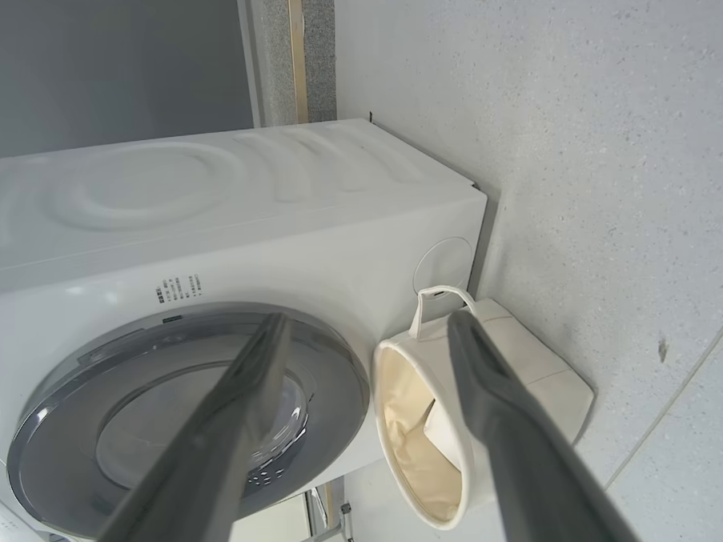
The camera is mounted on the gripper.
- Identify whichever of pixel (27, 216) and pixel (684, 360) lies farther from the camera.
= pixel (27, 216)
- What's the distance from my viewpoint to pixel (439, 150) in millimetres? No need to be exact. Leave out the unit.
= 792
- Find the depth of pixel (415, 196). In millimetres, please. No need to be exact. Leave out the unit.
= 581
- What's the depth of pixel (354, 116) in this frame in millimetres? No need to be exact. Leave out the unit.
= 1029
- From the camera, how far is pixel (90, 134) in millimetres? No need to be exact. Leave out the unit.
= 1112
